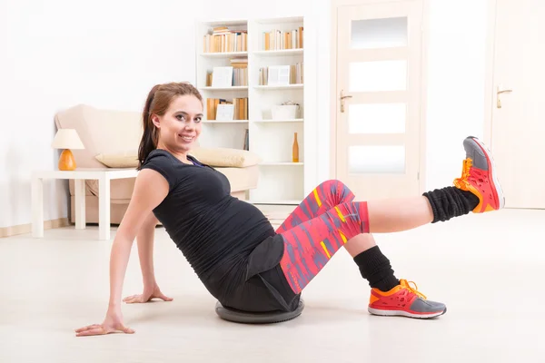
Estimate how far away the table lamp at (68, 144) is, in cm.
381.2
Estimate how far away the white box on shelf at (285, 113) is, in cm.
621.5
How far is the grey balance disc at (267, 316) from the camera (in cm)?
167.4
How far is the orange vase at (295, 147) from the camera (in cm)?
627.0
